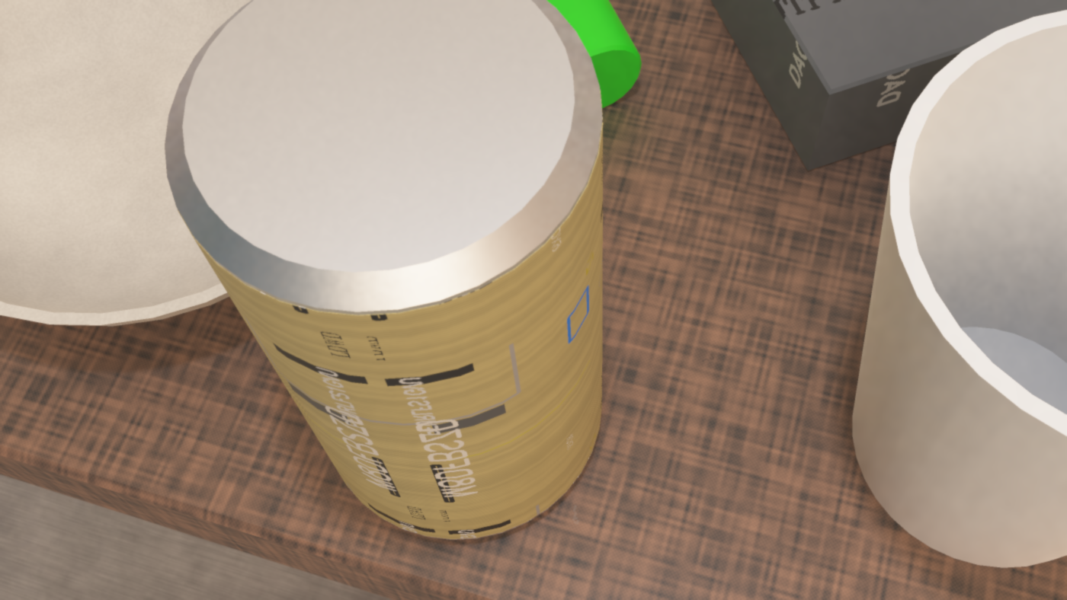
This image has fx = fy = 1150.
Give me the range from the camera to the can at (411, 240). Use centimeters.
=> About 15.8 centimetres.
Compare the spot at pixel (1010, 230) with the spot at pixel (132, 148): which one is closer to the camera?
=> The spot at pixel (1010, 230).
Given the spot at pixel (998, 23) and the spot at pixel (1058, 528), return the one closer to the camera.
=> The spot at pixel (1058, 528).
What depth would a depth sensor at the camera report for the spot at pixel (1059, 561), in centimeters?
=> About 25.4 centimetres.
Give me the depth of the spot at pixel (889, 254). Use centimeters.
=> About 18.9 centimetres.
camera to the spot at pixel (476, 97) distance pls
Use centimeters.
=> About 16.9 centimetres.
